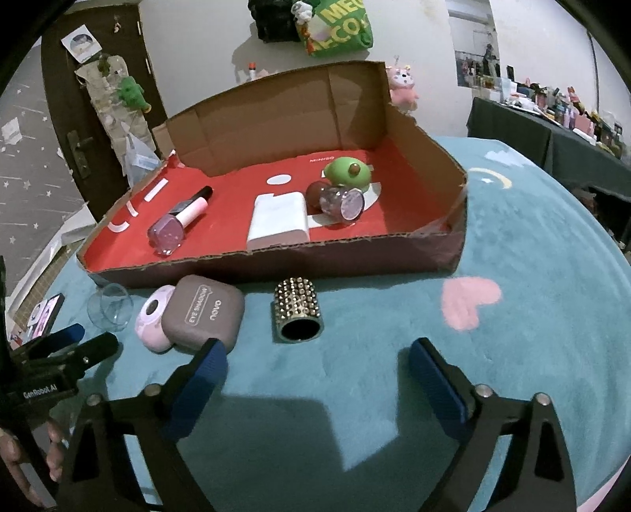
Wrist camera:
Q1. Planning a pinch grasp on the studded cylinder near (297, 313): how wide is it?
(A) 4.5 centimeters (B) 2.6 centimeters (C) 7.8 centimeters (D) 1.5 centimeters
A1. (B) 2.6 centimeters

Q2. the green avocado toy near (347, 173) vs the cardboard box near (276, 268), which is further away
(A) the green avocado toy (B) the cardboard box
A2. (A) the green avocado toy

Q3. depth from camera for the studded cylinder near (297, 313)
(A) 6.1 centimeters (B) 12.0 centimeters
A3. (B) 12.0 centimeters

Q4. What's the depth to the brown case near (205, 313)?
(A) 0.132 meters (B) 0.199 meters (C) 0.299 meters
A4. (A) 0.132 meters

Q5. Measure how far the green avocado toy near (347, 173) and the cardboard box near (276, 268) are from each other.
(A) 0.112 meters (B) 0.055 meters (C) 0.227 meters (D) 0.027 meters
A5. (A) 0.112 meters

